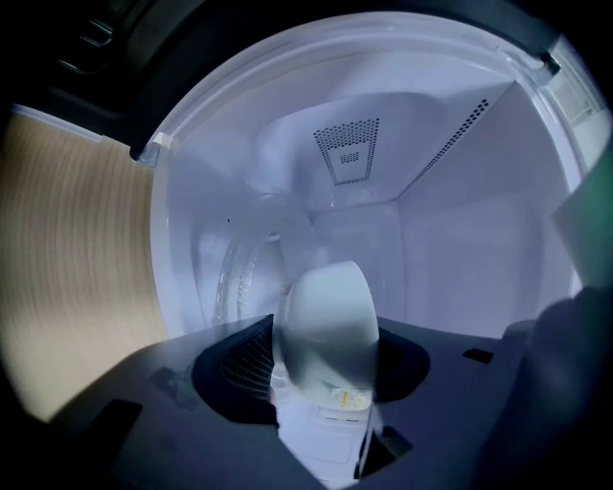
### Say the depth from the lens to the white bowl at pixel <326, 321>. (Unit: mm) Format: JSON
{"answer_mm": 73}

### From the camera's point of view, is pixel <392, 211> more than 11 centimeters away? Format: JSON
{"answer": true}

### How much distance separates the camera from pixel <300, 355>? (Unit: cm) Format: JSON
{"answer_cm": 7}

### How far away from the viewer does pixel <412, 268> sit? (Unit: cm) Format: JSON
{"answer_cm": 22}

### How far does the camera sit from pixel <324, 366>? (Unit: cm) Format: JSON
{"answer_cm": 6}

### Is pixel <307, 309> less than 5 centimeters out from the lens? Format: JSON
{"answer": false}

